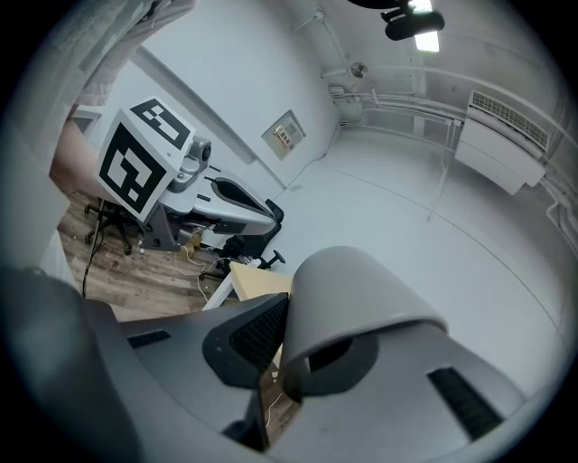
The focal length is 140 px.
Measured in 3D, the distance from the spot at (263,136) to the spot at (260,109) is 29 cm.
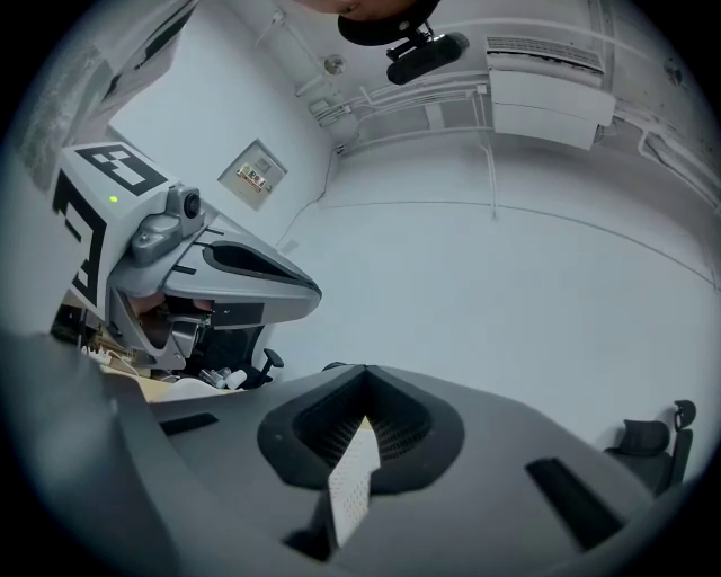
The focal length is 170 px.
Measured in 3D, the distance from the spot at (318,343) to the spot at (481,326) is 93 cm.
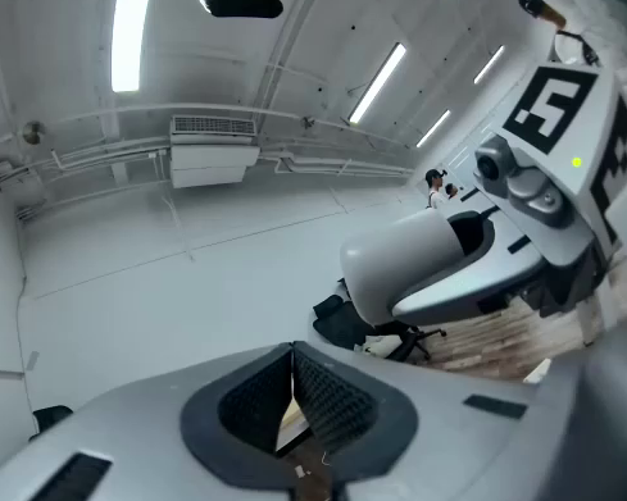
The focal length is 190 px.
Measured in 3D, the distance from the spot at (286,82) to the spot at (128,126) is 195 cm.
